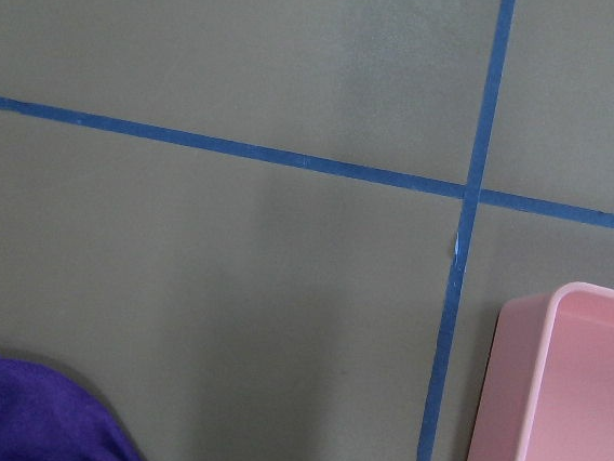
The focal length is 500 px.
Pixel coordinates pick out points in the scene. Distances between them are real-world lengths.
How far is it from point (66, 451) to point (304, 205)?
0.778 feet

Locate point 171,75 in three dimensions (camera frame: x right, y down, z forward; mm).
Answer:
(-101, -115, 377)

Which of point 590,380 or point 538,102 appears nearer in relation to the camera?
point 590,380

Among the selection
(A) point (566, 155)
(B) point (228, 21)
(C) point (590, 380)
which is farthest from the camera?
(B) point (228, 21)

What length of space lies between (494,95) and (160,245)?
0.863 feet

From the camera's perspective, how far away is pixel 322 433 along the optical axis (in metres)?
0.341

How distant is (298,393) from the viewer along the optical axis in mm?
345

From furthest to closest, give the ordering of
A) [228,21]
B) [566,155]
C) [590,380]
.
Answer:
[228,21] → [566,155] → [590,380]

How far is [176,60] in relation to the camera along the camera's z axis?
378 millimetres

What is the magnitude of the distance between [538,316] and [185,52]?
0.301 m

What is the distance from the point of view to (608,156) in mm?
345

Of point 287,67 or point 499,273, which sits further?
point 287,67

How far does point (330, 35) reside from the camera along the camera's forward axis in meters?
0.371

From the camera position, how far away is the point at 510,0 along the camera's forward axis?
1.188 ft

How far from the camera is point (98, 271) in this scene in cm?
36.6

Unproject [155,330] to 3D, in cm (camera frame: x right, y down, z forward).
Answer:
(-10.8, 7.1, 35.8)

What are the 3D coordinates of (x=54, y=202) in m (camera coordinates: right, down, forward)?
(-0.186, -0.020, 0.373)

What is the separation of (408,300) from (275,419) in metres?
0.123

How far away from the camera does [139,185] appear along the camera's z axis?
370 millimetres

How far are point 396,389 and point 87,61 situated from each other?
0.330 m

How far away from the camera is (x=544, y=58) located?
356 millimetres

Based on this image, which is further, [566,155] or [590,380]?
[566,155]

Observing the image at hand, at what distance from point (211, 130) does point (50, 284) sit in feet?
0.531
